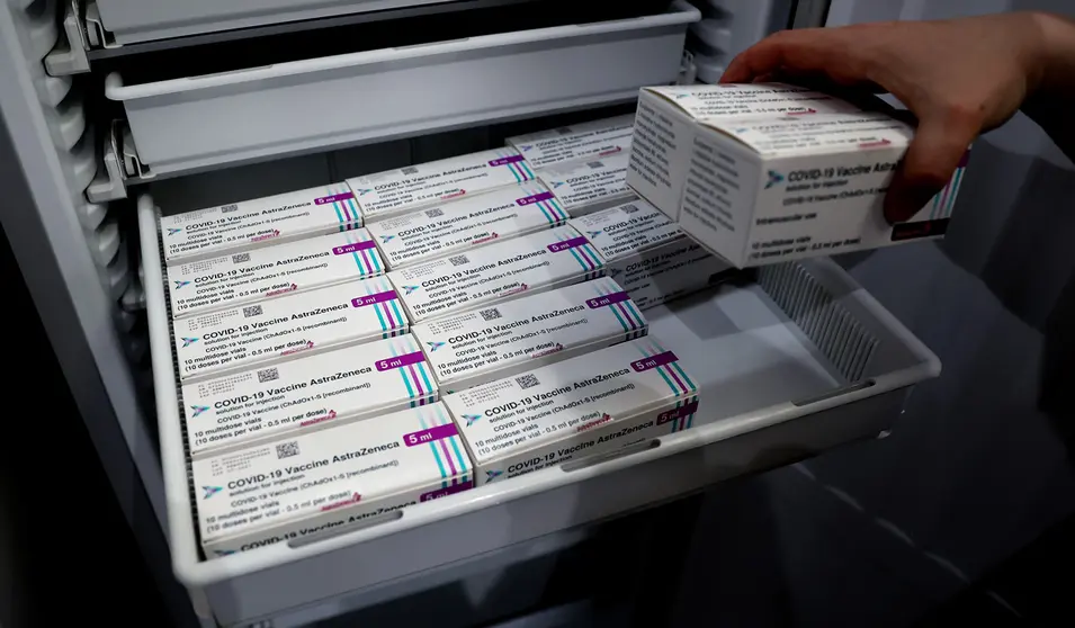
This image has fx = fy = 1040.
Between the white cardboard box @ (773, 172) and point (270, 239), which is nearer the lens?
the white cardboard box @ (773, 172)

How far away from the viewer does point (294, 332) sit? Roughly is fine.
55 centimeters

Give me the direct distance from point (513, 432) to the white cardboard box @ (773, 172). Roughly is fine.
17 centimeters

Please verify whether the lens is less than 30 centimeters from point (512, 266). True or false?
false

